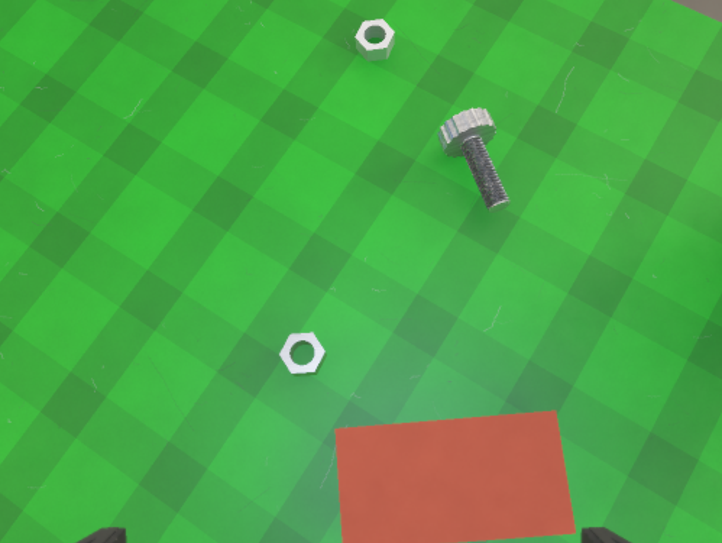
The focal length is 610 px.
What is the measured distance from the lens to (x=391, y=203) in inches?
10.72

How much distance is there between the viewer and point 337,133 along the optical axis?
11.19 inches

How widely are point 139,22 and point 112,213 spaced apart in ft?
0.34

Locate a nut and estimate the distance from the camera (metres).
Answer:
(291,348), 0.247 metres

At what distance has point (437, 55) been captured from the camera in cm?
29.4

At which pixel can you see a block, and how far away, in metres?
[452, 481], 0.211 metres

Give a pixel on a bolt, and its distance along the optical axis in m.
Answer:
[470,144], 0.261 m

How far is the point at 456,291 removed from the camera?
0.847 feet

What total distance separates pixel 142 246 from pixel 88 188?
40mm

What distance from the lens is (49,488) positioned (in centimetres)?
24.2

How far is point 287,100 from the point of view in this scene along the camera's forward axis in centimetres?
29.1

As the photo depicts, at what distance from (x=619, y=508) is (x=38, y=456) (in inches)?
9.06

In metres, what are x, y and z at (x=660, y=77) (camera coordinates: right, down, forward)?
(0.137, -0.089, 0.285)

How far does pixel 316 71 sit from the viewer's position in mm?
295

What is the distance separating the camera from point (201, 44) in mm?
304

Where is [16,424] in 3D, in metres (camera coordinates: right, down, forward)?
(-0.142, 0.063, 0.250)
